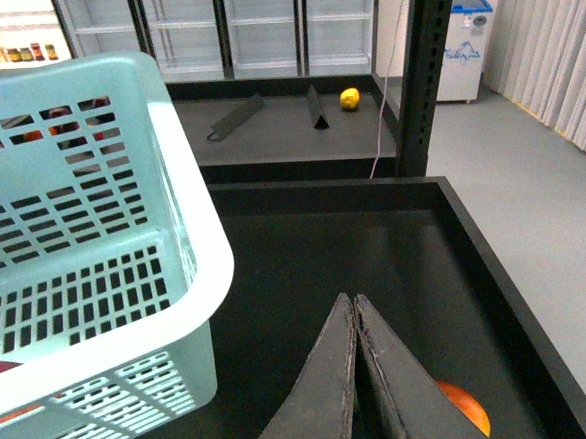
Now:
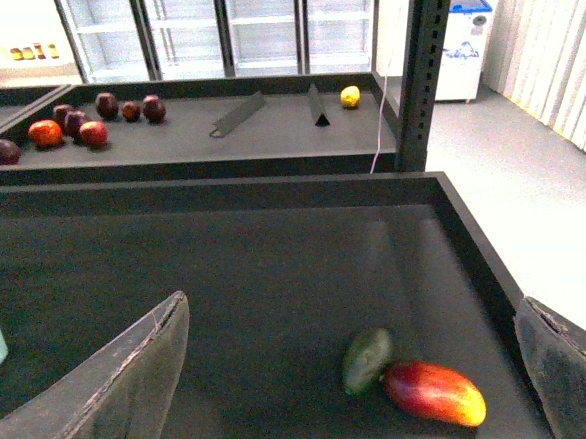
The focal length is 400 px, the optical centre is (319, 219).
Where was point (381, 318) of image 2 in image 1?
hidden
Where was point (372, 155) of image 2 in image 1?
[372, 159]
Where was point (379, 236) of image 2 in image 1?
[379, 242]
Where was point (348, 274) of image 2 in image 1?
[347, 282]
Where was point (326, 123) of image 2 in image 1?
[325, 125]
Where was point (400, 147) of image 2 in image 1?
[400, 151]
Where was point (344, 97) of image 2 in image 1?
[344, 99]
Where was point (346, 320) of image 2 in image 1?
hidden
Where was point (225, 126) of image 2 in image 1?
[223, 129]
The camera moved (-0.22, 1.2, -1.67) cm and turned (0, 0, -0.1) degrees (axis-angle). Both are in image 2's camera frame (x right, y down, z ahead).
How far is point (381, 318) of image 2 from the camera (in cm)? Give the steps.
Same point in image 1: hidden, so can't triangulate
Estimated depth ≈ 61.8 cm
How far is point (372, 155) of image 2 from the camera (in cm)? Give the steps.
Same point in image 1: (372, 159)
Lens distortion: small
Corrected for the turn = (372, 159) rotated by (0, 0, 0.1) degrees = (372, 159)
Shift in y = 159 - 155 = 4 px, too small to triangulate
Estimated depth ≈ 93.1 cm
